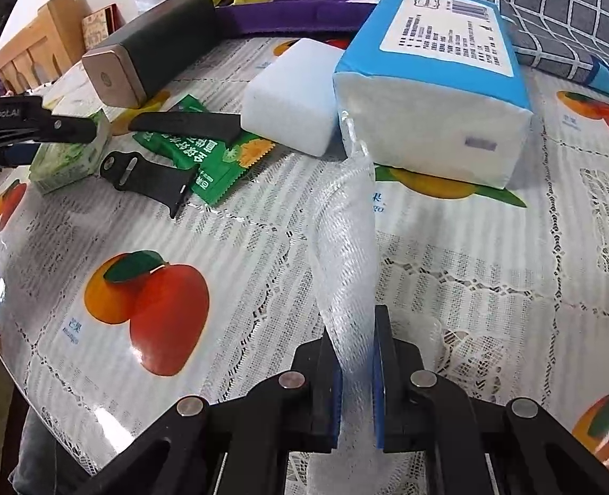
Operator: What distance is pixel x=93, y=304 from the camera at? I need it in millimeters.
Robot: 149 mm
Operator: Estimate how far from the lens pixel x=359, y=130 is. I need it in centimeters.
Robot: 14.7 cm
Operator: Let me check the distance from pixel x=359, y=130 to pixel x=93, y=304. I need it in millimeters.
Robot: 165 mm
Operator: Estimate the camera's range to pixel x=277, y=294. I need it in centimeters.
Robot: 13.7 cm
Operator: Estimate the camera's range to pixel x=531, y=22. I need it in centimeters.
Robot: 21.8 cm
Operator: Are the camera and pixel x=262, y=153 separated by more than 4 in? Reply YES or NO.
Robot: YES
